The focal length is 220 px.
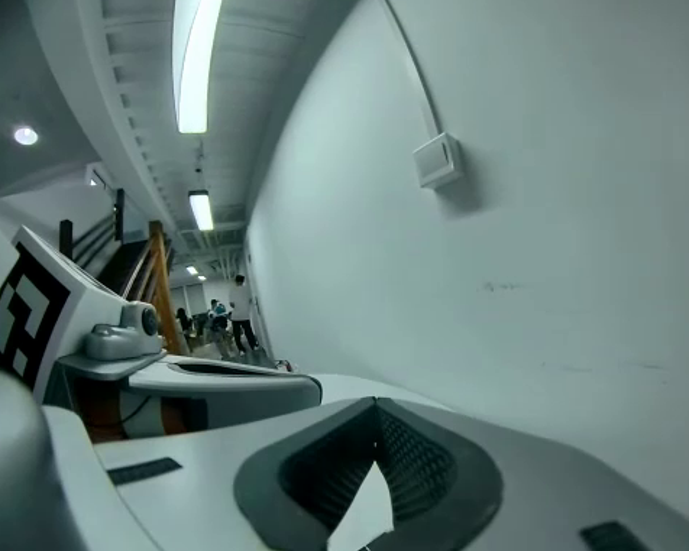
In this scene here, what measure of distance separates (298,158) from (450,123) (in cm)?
97.5

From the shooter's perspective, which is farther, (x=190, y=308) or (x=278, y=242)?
(x=190, y=308)

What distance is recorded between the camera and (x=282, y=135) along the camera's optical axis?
140.4cm

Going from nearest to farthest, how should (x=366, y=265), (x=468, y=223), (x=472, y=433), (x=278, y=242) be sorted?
(x=472, y=433) → (x=468, y=223) → (x=366, y=265) → (x=278, y=242)

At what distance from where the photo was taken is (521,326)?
1.027 ft

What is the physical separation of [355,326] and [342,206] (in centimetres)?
46.8

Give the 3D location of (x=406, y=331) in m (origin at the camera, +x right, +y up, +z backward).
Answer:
(0.175, -0.163, -0.598)

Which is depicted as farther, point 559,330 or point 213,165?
point 213,165

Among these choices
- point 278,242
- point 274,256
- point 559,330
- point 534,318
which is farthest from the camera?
point 274,256

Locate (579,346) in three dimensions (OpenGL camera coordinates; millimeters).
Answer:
(376, -109, -221)

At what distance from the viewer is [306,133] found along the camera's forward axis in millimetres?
1050

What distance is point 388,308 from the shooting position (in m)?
0.656

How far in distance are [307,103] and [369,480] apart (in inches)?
58.39

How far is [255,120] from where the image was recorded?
1719 millimetres

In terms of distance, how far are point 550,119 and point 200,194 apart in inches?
108.94

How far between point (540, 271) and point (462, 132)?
1.030 feet

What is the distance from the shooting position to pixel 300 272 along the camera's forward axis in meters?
1.365

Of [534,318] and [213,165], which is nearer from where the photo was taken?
[534,318]

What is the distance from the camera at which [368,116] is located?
2.019ft

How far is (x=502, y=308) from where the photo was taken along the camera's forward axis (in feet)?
1.133

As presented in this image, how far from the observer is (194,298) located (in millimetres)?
4620

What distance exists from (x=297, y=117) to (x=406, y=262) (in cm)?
114.0

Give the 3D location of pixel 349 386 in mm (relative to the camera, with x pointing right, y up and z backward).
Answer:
(10, -403, -737)
